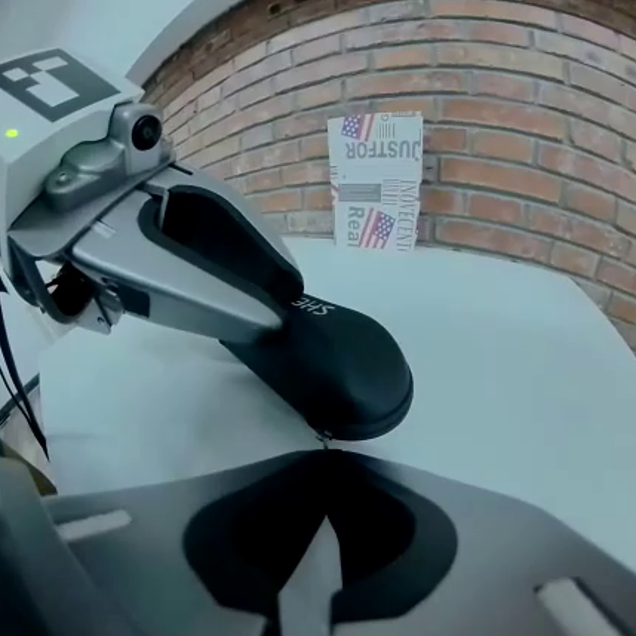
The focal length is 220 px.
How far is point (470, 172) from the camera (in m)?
0.32
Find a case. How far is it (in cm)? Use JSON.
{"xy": [338, 365], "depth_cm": 10.0}
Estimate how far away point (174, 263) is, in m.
0.07
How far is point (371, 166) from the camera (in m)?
0.34
